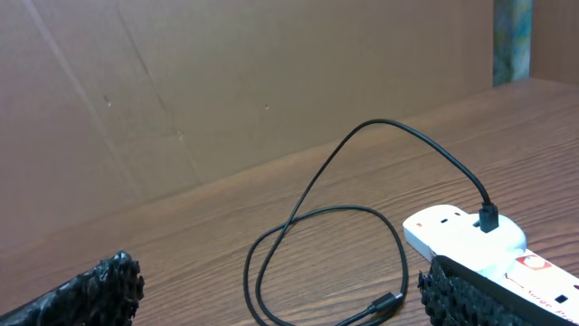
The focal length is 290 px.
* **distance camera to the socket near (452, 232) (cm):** 25.6
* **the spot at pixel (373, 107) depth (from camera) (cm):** 61.9
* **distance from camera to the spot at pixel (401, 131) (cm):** 57.4
